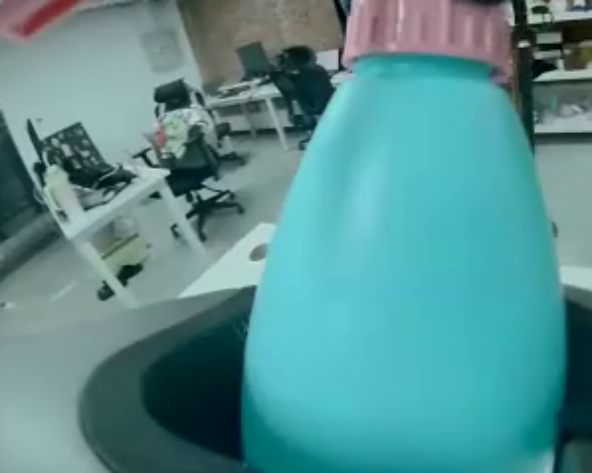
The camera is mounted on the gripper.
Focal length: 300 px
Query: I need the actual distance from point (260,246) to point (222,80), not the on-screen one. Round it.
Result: 475 centimetres
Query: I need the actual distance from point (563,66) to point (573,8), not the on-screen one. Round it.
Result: 45 centimetres
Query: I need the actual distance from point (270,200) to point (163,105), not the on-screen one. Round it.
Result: 128 centimetres
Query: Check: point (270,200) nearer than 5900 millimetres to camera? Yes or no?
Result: yes
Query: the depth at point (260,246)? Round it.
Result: 75 centimetres
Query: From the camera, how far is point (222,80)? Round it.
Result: 460 centimetres
